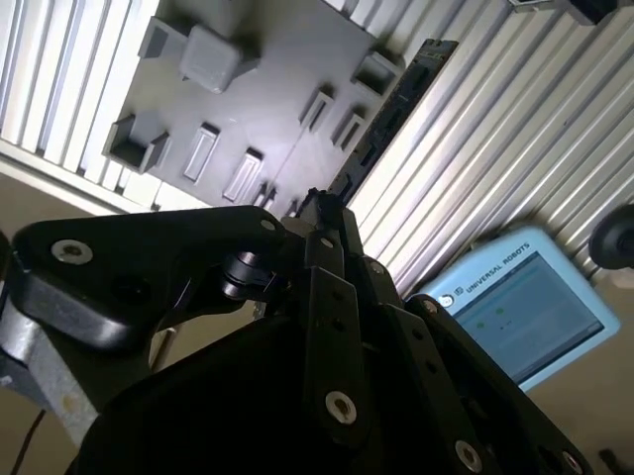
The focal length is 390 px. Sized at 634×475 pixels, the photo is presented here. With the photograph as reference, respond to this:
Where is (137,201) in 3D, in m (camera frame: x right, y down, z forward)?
(-0.188, -0.037, 0.410)

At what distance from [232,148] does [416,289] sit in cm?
26.6

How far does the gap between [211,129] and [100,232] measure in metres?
0.314

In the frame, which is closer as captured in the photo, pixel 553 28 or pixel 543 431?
pixel 543 431

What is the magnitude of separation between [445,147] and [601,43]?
6.23 inches

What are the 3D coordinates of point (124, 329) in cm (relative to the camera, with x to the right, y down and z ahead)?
(-3.2, 1.5, 6.5)

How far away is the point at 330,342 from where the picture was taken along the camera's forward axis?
7.6cm

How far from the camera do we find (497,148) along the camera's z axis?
0.391m

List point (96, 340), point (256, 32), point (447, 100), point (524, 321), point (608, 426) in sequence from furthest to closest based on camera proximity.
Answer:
point (608, 426) > point (524, 321) > point (447, 100) > point (256, 32) > point (96, 340)

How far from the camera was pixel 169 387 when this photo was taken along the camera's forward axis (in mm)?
63

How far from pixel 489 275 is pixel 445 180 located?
114 millimetres

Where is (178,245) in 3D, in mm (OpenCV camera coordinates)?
(-30, 2, 85)

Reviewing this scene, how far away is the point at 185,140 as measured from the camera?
0.374m

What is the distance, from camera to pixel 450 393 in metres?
0.076

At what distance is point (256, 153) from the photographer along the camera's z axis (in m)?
0.381

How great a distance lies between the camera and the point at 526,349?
1.557ft

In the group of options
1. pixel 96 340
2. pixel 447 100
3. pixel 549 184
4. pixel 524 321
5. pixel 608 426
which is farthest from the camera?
pixel 608 426

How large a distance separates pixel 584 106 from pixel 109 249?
441 mm

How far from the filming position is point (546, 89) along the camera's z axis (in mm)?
365

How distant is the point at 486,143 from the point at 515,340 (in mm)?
242

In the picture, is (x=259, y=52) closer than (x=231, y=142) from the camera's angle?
Yes

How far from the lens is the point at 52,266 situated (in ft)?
0.215

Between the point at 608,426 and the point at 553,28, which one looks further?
the point at 608,426
